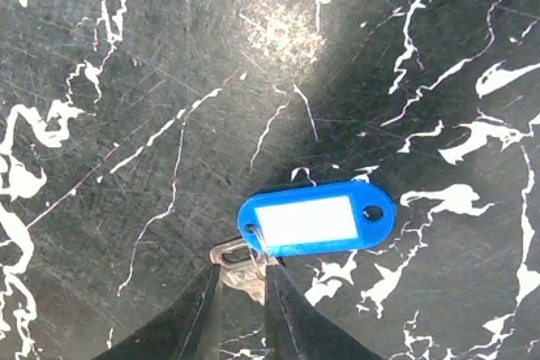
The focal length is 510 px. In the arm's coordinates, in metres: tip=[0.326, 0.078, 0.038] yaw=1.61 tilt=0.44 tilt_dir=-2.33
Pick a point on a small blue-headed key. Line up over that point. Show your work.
Small blue-headed key: pixel (346, 215)
Where the gripper would land: (261, 239)
Error right in the picture ≈ 0.026 m
Error up in the picture ≈ 0.014 m
Picture right, in the arm's axes = (cos(yaw), sin(yaw)) = (cos(1.61), sin(1.61)) = (-0.039, 0.999)
Picture up, in the arm's axes = (-sin(yaw), cos(yaw)) = (-0.999, -0.039)
Move = error right × picture right + error up × picture up = 0.026 × (-0.039, 0.999) + 0.014 × (-0.999, -0.039) = (-0.015, 0.025) m
Target = tip + move = (0.326, 0.078) + (-0.015, 0.025) = (0.311, 0.103) m
Distance to move = √((-0.015)² + 0.025²) = 0.029 m
Lined up before moving (within 0.02 m)? 0.029 ≥ 0.02, so no
